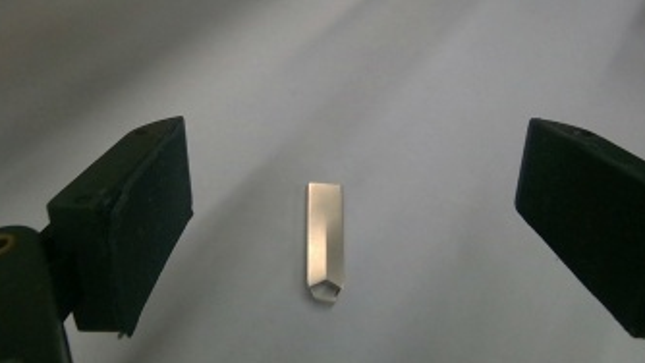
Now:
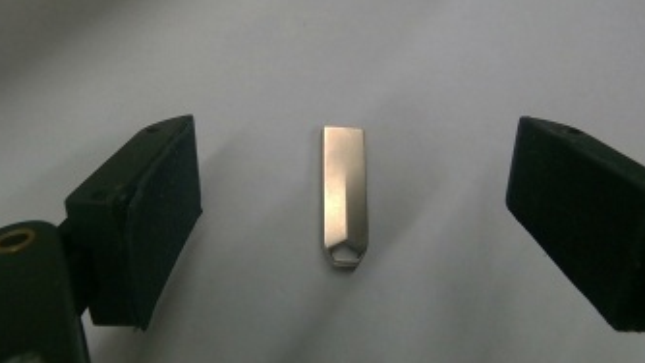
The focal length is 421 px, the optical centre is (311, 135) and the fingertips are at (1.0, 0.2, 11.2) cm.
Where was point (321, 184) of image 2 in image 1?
[305, 231]
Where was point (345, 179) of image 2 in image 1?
[326, 228]
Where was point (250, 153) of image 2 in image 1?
[242, 205]
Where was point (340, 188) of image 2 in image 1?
[321, 235]
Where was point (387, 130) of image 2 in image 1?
[362, 186]
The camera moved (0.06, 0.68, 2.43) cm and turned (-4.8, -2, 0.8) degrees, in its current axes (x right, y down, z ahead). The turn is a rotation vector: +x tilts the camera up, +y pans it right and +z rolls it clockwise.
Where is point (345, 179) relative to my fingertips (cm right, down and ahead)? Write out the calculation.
Same point in image 1: (326, 228)
Lens distortion: small
Corrected for the turn = (326, 228) rotated by (4.8, 2, -0.8) degrees = (341, 191)
Parallax in y = 191 − 179 = 12 px
Pixels from centre = 191 − 135 = 56 px
Depth = (focal length × move down − pixels from centre × move ahead) ÷ parallax = (421 × 0.68 − 56 × 2.43) ÷ 12 = (286.28 − 136.08) ÷ 12 = 150.2 ÷ 12 = 12.5 cm
Right of the camera = (x − centre x) × depth ÷ focal length = (345 − 311) × 12.5 ÷ 421 = 1.0 cm
Down from the camera = (y − centre y) × depth ÷ focal length = (179 − 135) × 12.5 ÷ 421 = 1.3 cm
From the fingertips = (right, down, depth) − fingertips = (1.0, 1.3, 12.5) − (1.0, 0.2, 11.2) = (0.0, 1.1, 1.3) cm
Would closing now pinch that exact spot? maybe
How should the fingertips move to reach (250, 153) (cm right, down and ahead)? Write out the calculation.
Same point in image 1: (242, 205)
Lens distortion: small
Corrected for the turn = (242, 205) rotated by (4.8, 2, -0.8) degrees = (258, 170)
Parallax in y = 170 − 153 = 17 px
Pixels from centre = 170 − 135 = 35 px
Depth = (focal length × move down − pixels from centre × move ahead) ÷ parallax = (421 × 0.68 − 35 × 2.43) ÷ 17 = (286.28 − 85.05) ÷ 17 = 201.23 ÷ 17 = 11.8 cm
Right of the camera = (x − centre x) × depth ÷ focal length = (250 − 311) × 11.8 ÷ 421 = -1.7 cm
Down from the camera = (y − centre y) × depth ÷ focal length = (153 − 135) × 11.8 ÷ 421 = 0.5 cm
From the fingertips = (right, down, depth) − fingertips = (-1.7, 0.5, 11.8) − (1.0, 0.2, 11.2) = (-2.7, 0.3, 0.6) cm
Would closing now pinch that exact spot? maybe
